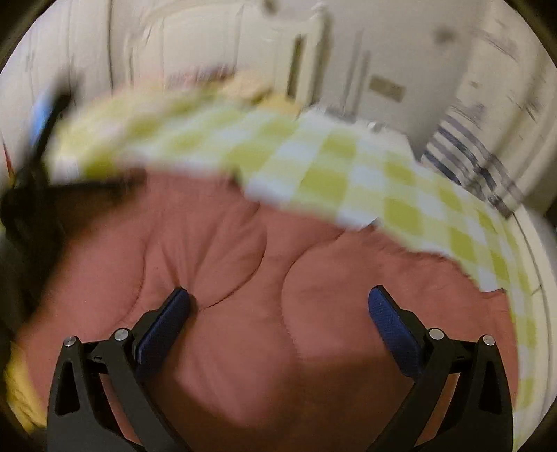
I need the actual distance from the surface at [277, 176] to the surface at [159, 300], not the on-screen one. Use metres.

About 0.199m.

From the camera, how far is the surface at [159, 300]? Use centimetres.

Maybe 10.6cm.

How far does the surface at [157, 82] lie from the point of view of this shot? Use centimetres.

Depth: 111.1cm.

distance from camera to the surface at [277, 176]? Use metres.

The camera is 0.261m from the surface at [277, 176].

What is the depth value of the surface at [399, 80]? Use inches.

That's 28.4in.

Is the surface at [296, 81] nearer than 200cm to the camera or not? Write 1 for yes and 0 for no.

1

